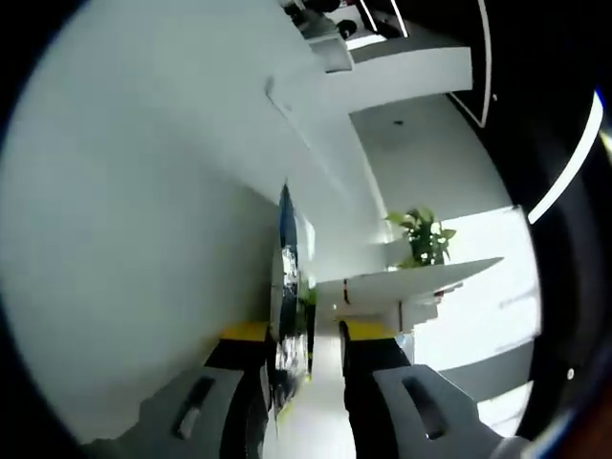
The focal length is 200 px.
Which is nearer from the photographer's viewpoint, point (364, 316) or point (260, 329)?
point (260, 329)

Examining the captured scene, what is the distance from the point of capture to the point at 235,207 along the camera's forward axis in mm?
125

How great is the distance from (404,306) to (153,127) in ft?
0.691

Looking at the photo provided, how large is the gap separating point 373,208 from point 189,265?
0.738 m

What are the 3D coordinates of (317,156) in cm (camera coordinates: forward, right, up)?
(28.8, 1.2, 10.9)

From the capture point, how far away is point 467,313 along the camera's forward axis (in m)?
1.636

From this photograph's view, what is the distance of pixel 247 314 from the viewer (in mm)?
114

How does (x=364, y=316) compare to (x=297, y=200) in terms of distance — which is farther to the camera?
(x=297, y=200)

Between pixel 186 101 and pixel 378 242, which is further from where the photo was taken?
pixel 378 242

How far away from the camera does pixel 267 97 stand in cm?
18.5

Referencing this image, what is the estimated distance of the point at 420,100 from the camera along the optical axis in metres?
2.638

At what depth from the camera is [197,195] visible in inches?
3.88

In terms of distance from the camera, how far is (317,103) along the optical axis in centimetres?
36.9

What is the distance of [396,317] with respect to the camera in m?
0.146

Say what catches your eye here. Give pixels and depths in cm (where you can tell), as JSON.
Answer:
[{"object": "green potted plant", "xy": [423, 231], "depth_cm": 81.8}, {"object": "packet", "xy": [287, 287]}]

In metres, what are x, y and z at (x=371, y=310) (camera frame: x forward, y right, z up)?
(0.159, 0.053, -0.069)

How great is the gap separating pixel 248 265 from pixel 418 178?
2.760 m

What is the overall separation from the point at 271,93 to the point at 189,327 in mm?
236
